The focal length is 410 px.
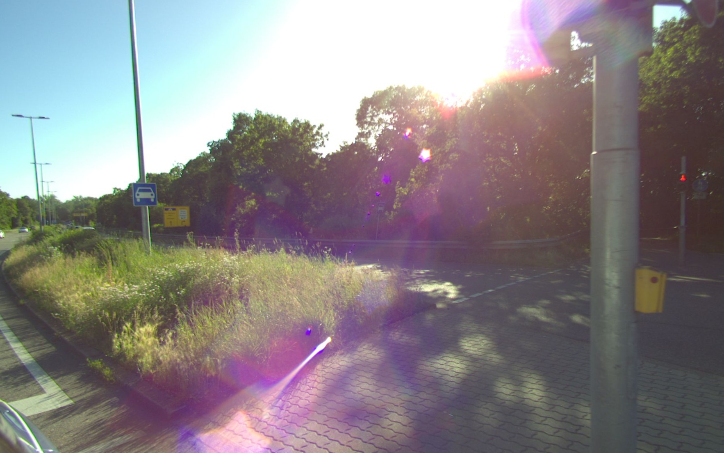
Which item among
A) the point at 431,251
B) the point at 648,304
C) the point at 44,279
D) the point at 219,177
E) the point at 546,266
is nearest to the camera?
the point at 648,304

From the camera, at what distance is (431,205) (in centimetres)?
1912

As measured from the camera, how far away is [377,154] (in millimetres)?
56521

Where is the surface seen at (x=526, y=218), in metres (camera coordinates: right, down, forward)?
(7.09, -0.34, 17.76)

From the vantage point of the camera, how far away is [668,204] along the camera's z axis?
3227 centimetres

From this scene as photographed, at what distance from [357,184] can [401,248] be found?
1439 inches

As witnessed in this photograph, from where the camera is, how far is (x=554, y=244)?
53.4 feet

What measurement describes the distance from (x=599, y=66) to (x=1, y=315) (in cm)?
1018

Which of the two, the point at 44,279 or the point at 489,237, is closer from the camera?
the point at 44,279

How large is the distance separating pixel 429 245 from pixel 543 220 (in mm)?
5103

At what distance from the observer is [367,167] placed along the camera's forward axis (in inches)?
2132

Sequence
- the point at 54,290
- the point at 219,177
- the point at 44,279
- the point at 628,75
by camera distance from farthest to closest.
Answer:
1. the point at 219,177
2. the point at 44,279
3. the point at 54,290
4. the point at 628,75

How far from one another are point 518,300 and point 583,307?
108 centimetres

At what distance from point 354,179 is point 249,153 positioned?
83.6ft

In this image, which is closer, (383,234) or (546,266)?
(546,266)

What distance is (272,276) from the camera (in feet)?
23.6

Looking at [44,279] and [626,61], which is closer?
[626,61]

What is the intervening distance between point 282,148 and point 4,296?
18915 mm

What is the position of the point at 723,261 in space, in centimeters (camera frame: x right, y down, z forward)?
(1163, 110, 1339)

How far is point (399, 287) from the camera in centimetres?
662

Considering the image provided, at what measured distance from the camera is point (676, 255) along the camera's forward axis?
1539cm

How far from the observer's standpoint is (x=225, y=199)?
166 ft

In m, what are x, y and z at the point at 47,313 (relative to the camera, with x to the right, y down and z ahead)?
(-5.77, 1.55, 7.39)
